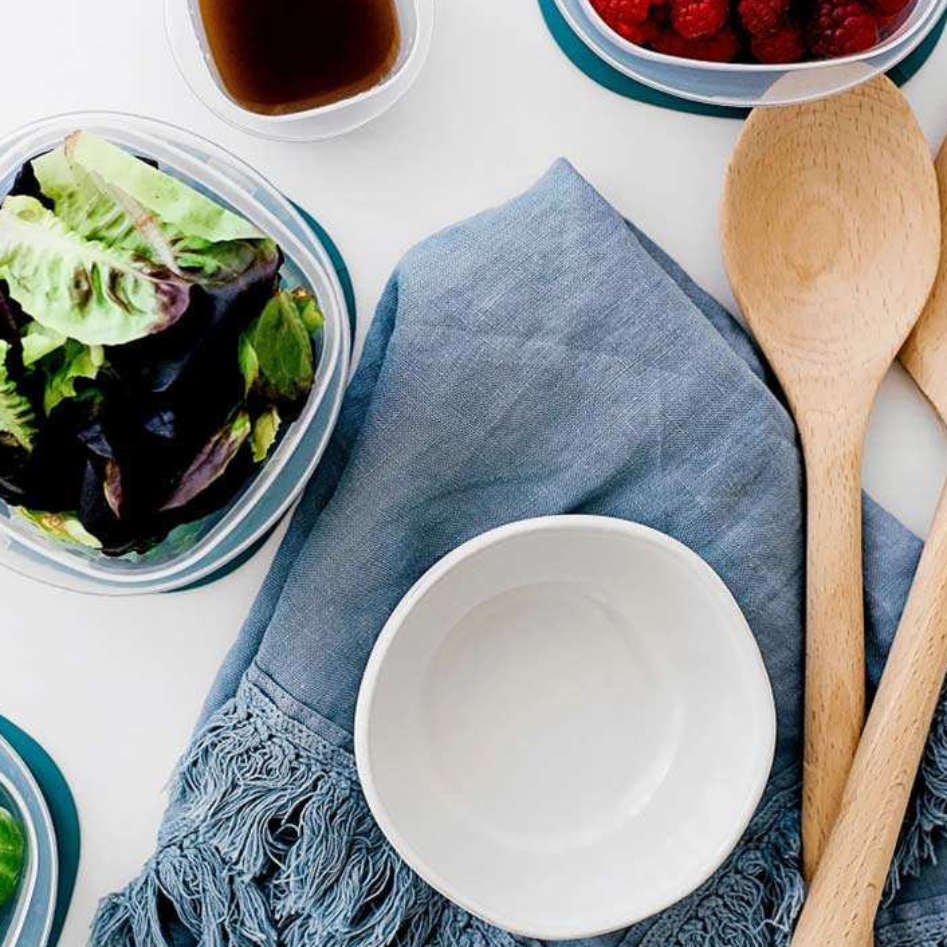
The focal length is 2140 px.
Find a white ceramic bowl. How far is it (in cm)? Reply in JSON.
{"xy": [564, 725], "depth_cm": 64.9}
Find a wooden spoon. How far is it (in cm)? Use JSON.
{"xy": [828, 368], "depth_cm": 64.2}
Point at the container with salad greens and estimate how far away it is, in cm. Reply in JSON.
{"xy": [112, 356], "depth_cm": 56.4}
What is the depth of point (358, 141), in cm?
65.4
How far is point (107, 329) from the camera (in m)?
0.556
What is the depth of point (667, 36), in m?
0.619
